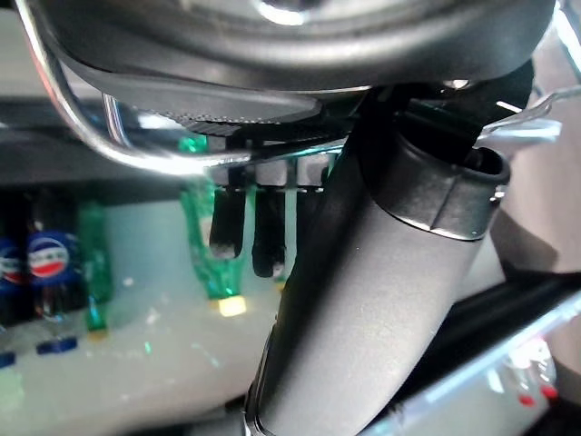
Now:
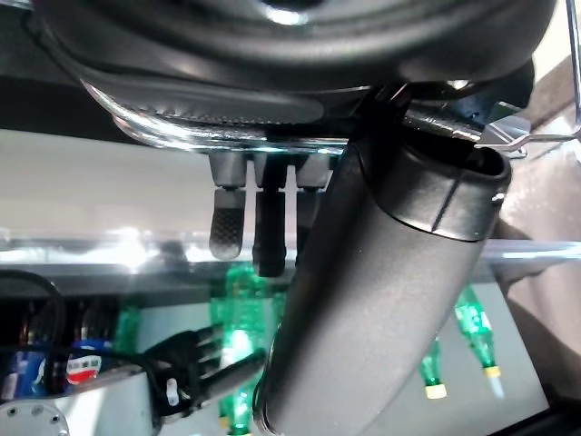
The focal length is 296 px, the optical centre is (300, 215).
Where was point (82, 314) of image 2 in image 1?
[31, 206]
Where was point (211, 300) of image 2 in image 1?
[181, 195]
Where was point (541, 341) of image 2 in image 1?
[504, 223]
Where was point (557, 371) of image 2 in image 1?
[515, 248]
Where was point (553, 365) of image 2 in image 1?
[512, 243]
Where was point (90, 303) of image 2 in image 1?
[38, 194]
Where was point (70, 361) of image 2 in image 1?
[30, 255]
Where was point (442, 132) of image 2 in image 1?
moved
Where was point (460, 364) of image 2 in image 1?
hidden
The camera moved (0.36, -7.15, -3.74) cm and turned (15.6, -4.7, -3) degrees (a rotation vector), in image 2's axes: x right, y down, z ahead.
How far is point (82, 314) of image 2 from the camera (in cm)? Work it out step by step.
Match in image 1: (31, 206)
Lens distortion: small
Corrected for the turn = (31, 206) rotated by (-15.6, 4.7, 3) degrees = (66, 273)
Disparity in y = 273 - 314 = -41 px
Pixels from centre = 273 - 215 = 58 px
Depth = (focal length × move down - pixels from centre × move ahead) / disparity = (296 × (-7.15) - 58 × (-3.74)) / (-41) = (-2116.4 - (-216.92)) / (-41) = -1899.48 / (-41) = 46.3 cm
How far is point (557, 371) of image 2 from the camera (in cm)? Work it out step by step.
Match in image 1: (515, 248)
Lens distortion: small
Corrected for the turn = (515, 248) rotated by (-15.6, 4.7, 3) degrees = (570, 354)
Disparity in y = 354 - 371 = -17 px
Pixels from centre = 354 - 215 = 139 px
Depth = (focal length × move down - pixels from centre × move ahead) / disparity = (296 × (-7.15) - 139 × (-3.74)) / (-17) = (-2116.4 - (-519.86)) / (-17) = -1596.54 / (-17) = 93.9 cm
